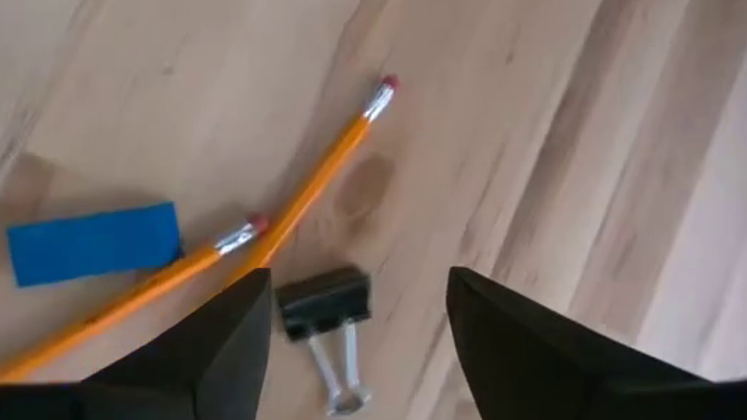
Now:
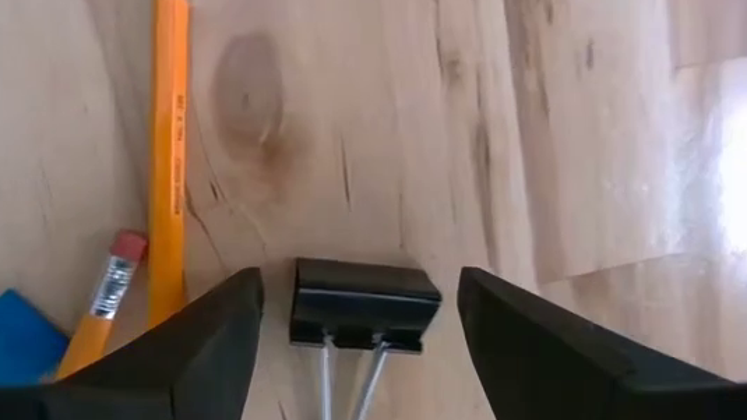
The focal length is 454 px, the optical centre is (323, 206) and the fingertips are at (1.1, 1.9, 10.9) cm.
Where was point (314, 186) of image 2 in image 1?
[366, 255]
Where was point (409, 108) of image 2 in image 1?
[438, 243]
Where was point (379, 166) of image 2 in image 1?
[404, 265]
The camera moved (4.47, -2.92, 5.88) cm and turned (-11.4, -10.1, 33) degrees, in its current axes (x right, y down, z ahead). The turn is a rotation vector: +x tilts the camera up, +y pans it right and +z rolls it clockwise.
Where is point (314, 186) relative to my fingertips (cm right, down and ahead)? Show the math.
Same point in image 1: (366, 255)
Lens distortion: small
With the camera's turn undone = (366, 255) rotated by (11.4, 10.1, -33) degrees = (440, 113)
Parallax in x = 440 - 314 = 126 px
Pixels from centre = 440 - 323 = 117 px
Depth = (focal length · move right - pixels from centre · move ahead) / parallax = (454 · 4.47 - 117 · 5.88) / 126 = (2029.38 - 687.96) / 126 = 1341.42 / 126 = 10.6 cm
Right of the camera = (x - centre x) · depth / focal length = (314 - 323) · 10.6 / 454 = -0.2 cm
Down from the camera = (y - centre y) · depth / focal length = (186 - 206) · 10.6 / 454 = -0.5 cm
From the fingertips = (right, down, depth) - fingertips = (-0.2, -0.5, 10.6) - (1.1, 1.9, 10.9) = (-1.3, -2.4, -0.3) cm
Would closing now pinch that exact spot? no
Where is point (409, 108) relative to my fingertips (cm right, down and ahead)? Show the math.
Same point in image 1: (438, 243)
Lens distortion: small
With the camera's turn undone = (438, 243) rotated by (11.4, 10.1, -33) degrees = (502, 58)
Parallax in x = 502 - 409 = 93 px
Pixels from centre = 502 - 323 = 179 px
Depth = (focal length · move right - pixels from centre · move ahead) / parallax = (454 · 4.47 - 179 · 5.88) / 93 = (2029.38 - 1052.52) / 93 = 976.86 / 93 = 10.5 cm
Right of the camera = (x - centre x) · depth / focal length = (409 - 323) · 10.5 / 454 = 2.0 cm
Down from the camera = (y - centre y) · depth / focal length = (108 - 206) · 10.5 / 454 = -2.3 cm
From the fingertips = (right, down, depth) - fingertips = (2.0, -2.3, 10.5) - (1.1, 1.9, 10.9) = (0.9, -4.2, -0.4) cm
Would closing now pinch that exact spot? no
